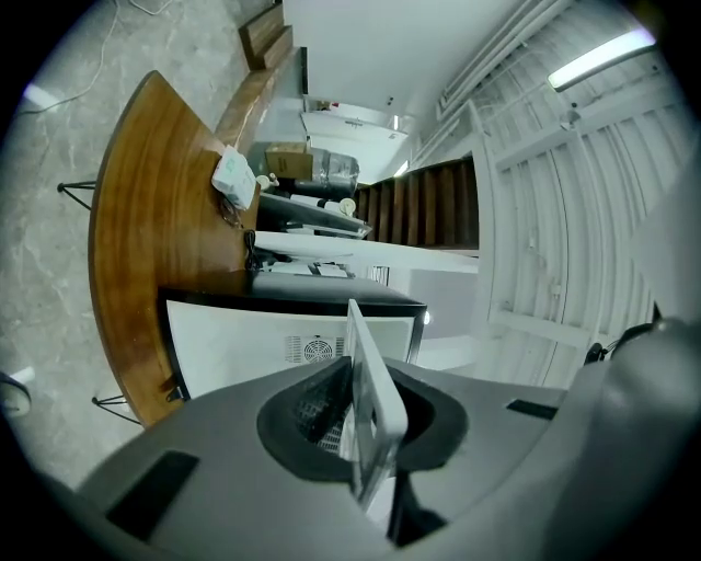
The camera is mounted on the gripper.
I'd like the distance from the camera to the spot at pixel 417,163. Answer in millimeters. Somewhere near 2855 millimeters.
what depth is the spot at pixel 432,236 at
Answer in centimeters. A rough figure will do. Its depth is about 220 centimeters.
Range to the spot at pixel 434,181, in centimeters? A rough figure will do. The depth is 217 centimeters.
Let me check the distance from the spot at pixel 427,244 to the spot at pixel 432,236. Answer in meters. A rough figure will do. Looks like 0.15 meters.
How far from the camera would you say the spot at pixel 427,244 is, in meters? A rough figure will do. I'd estimate 2.21 meters.
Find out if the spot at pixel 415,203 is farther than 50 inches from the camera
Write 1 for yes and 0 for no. 1
